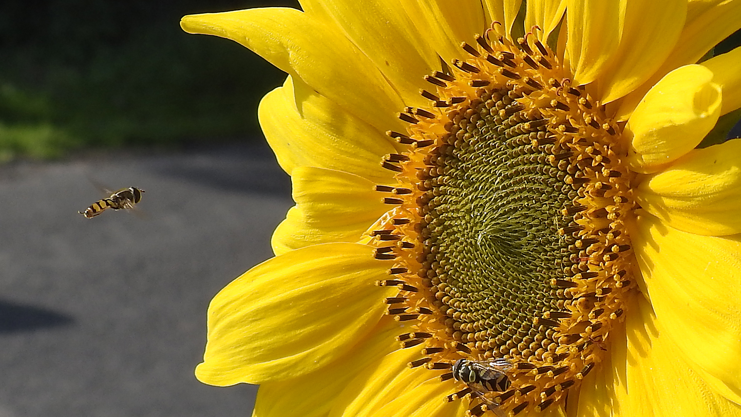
Question: Depth-wise, which is further back, the yellow petal at column 310, row 58 or the hoverfly in flight? Use a full sentence.
Answer: From the camera's viewpoint, the farther of the yellow petal at column 310, row 58 and the hoverfly in flight is the hoverfly in flight.

Question: How far is the sunflower center disc from where the picture was taken? Use a full sentence.
Answer: The z-distance from the camera to the sunflower center disc is 19 cm.

Question: How far back from the lens is the point at column 556, row 212? Use a full sentence.
Answer: Along the camera's viewing axis, the point at column 556, row 212 is 19 cm out.

Question: What's the distance from my viewpoint to the point at column 662, row 260? Use a full sentence.
Answer: The image puts the point at column 662, row 260 at a depth of 17 cm.

Question: What is the true 3D distance from the yellow petal at column 310, row 58 to the hoverfly in flight at column 115, row 202? Use a full sentence.
Answer: As the crow flies, the yellow petal at column 310, row 58 to the hoverfly in flight at column 115, row 202 is 6 cm.

Question: How far back from the lens is the point at column 541, row 31? Use a full sentence.
Answer: The point at column 541, row 31 is at a depth of 18 cm.

Question: What's the depth of the point at column 518, row 211 in this frame? Use a full sentence.
Answer: Relative to the camera, the point at column 518, row 211 sits at a depth of 19 cm.

